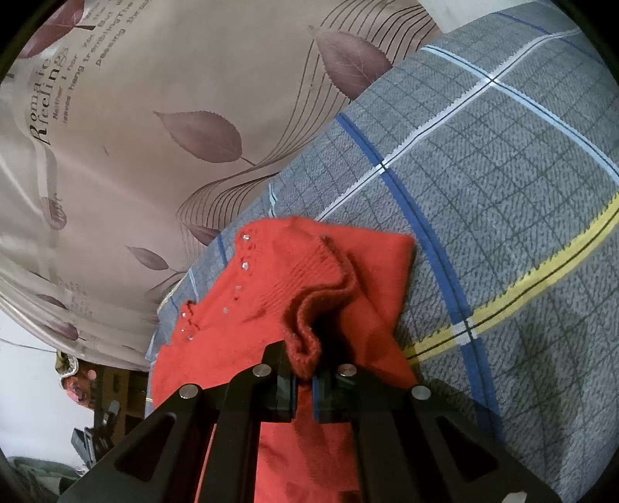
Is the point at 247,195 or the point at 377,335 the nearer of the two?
the point at 377,335

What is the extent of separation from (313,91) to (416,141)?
0.111m

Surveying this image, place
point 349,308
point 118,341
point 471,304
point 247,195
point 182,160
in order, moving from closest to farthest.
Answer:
point 471,304 < point 349,308 < point 182,160 < point 247,195 < point 118,341

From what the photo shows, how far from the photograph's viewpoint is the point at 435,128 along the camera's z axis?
4.33 inches

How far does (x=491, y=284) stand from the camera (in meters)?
0.070

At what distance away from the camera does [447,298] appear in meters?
0.083

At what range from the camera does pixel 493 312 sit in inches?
2.60

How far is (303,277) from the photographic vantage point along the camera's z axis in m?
0.113

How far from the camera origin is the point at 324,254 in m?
0.110

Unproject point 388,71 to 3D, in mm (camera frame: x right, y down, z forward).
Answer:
(68, -161, 145)

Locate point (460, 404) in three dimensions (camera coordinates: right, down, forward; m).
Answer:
(0.055, 0.052, 0.062)

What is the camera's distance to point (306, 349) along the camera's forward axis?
9.0 centimetres

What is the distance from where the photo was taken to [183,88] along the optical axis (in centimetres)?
14.1

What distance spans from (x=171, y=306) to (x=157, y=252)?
0.389 feet

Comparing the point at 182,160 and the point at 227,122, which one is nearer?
the point at 227,122

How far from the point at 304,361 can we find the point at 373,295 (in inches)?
1.68

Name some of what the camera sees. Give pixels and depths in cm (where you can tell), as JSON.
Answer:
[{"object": "grey checked blanket", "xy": [503, 193], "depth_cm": 7.4}, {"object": "red knit garment", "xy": [270, 294]}]

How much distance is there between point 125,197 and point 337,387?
317 mm
